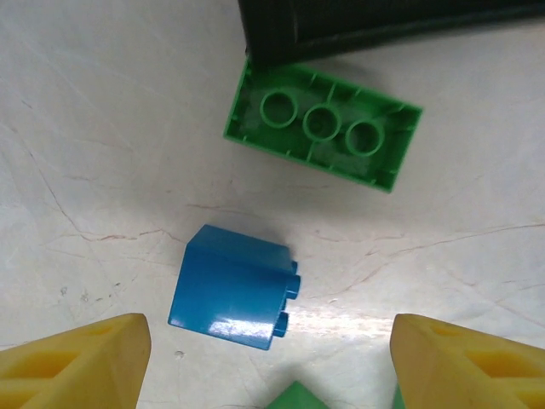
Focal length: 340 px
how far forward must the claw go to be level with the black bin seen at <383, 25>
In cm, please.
approximately 5 cm

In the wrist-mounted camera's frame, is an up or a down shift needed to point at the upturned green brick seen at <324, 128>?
up

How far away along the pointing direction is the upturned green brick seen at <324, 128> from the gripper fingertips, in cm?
approximately 5 cm

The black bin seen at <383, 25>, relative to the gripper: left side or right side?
right

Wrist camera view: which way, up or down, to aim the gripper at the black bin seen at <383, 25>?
up

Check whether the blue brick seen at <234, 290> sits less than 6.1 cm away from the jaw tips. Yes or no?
yes

